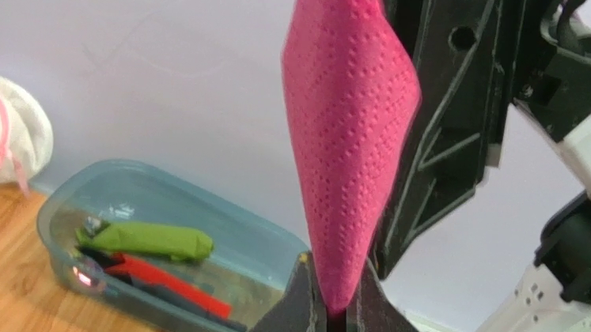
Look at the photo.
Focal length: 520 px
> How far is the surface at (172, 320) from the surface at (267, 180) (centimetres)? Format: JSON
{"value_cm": 26.4}
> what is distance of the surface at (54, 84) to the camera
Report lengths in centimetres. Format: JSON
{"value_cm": 78.1}
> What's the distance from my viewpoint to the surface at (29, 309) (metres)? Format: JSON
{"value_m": 0.610}
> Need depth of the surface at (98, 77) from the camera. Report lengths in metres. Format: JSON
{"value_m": 0.771}
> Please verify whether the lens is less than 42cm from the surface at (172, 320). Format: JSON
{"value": false}
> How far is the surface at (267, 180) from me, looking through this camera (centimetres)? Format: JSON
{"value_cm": 81.4}
